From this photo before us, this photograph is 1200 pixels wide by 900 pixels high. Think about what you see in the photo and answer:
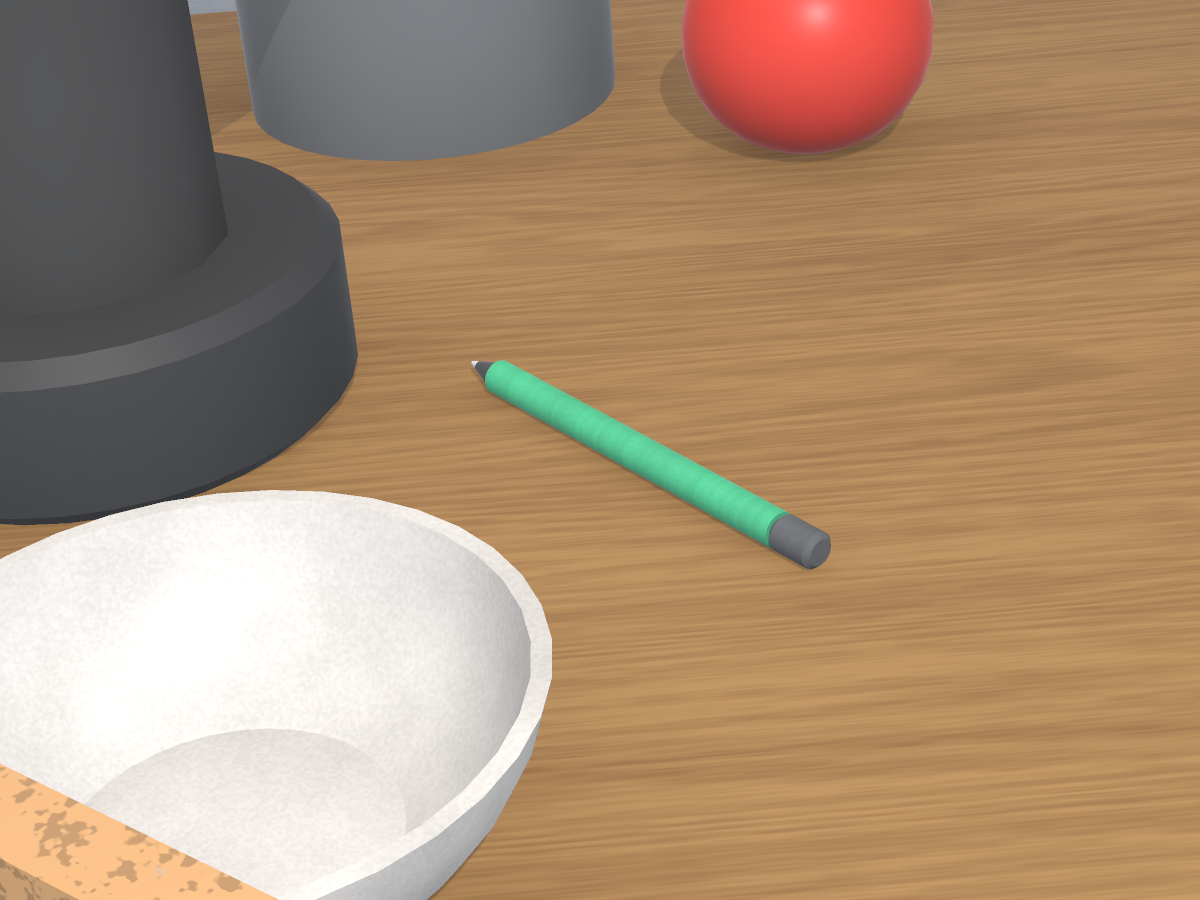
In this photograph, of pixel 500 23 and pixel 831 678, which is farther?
pixel 500 23

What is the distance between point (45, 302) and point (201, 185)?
3.8 cm

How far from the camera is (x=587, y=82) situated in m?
0.536

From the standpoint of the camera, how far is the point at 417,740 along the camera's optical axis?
0.998 feet

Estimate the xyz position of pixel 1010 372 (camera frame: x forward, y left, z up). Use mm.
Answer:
(405, -83, 16)

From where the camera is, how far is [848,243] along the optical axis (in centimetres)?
46.2

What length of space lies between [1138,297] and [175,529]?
21.9 cm

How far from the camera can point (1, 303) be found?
1.233ft

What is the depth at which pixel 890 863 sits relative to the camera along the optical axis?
286 millimetres

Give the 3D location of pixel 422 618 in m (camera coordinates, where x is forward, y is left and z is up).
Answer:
(0.311, 0.028, -0.026)

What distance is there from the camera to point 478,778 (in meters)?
0.256

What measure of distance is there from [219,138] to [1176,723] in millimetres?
328

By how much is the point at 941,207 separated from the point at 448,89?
0.130 meters

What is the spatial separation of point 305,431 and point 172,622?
3.26 inches

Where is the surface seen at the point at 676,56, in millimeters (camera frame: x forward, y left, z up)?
(575, -22, 113)

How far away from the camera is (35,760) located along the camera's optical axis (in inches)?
11.90

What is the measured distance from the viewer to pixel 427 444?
1.298ft

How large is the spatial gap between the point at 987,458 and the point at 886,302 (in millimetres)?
67

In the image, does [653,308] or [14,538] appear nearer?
[14,538]

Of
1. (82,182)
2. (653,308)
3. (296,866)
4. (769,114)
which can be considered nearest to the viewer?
(296,866)

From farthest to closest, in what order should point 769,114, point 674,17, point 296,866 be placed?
point 674,17
point 769,114
point 296,866

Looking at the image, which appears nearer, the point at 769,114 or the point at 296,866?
the point at 296,866

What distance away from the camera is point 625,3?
24.32 inches
